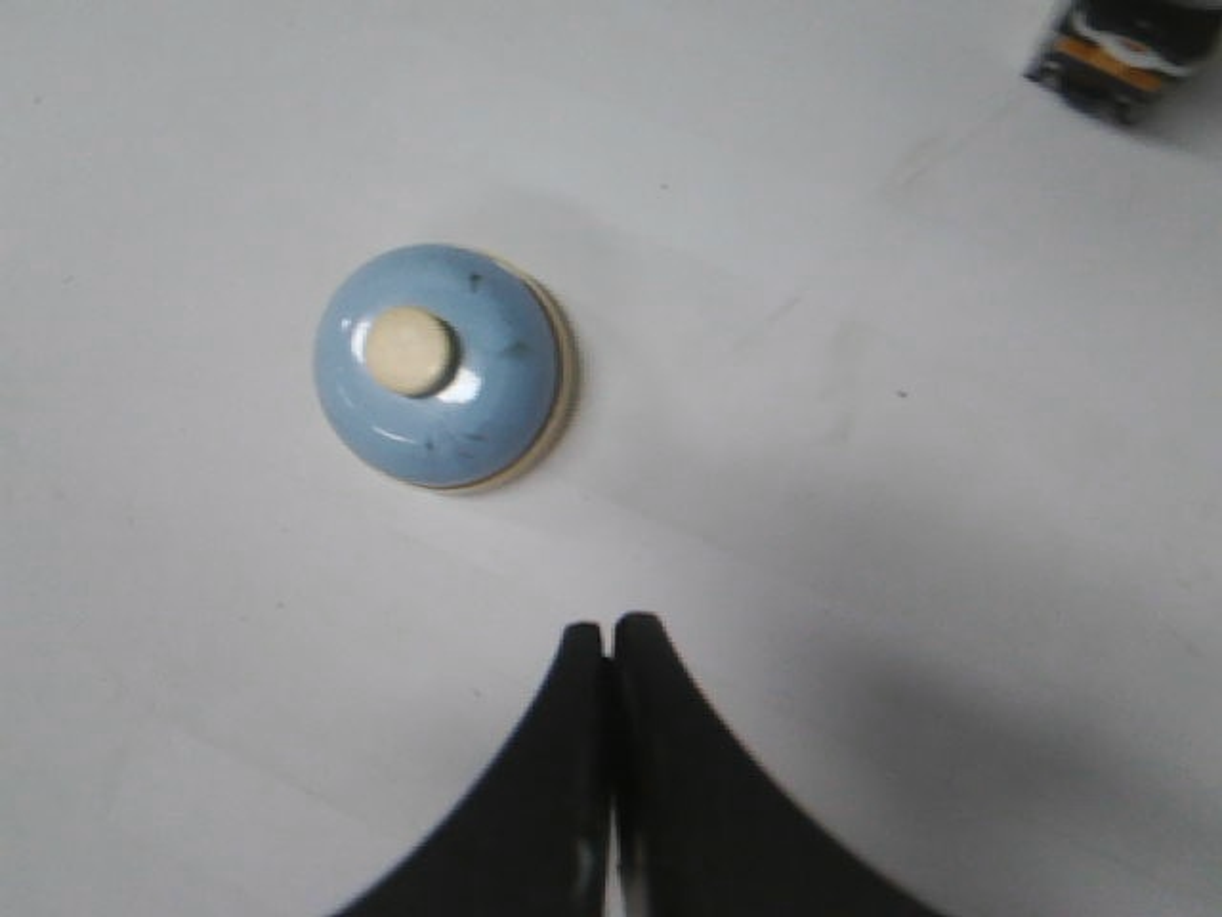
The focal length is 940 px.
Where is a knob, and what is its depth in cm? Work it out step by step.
Position in the image: (405, 348)
Endpoints: (363, 351), (455, 351)
Span in pixels = 455 − 363 = 92 px
Actual span ≈ 2.1 cm
Depth = focal length × actual span ÷ span in pixels = 940 × 2.1 ÷ 92 = 21.5 cm
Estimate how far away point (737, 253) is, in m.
0.248
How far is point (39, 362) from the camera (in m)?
0.262
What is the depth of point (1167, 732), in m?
0.231
